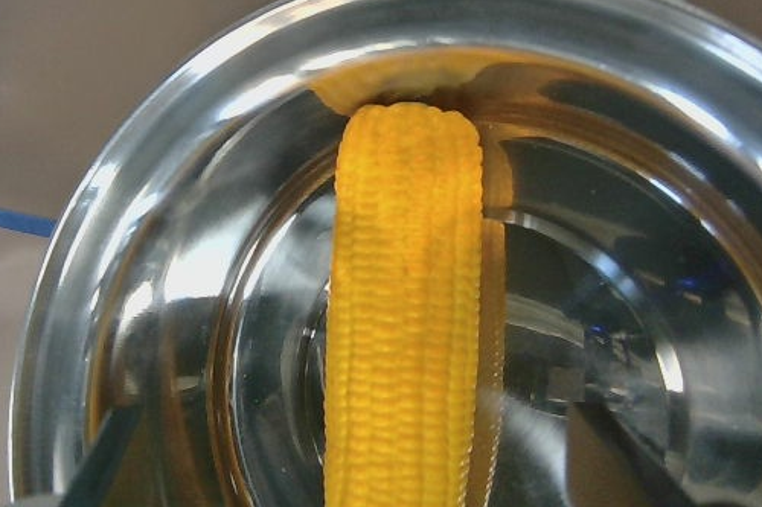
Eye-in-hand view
Measured sideways from the fingers, the position of the corn @ (403,318) is 2 cm to the right.
From the hand camera's perspective, the corn @ (403,318) is offset from the gripper centerline by 1 cm up.
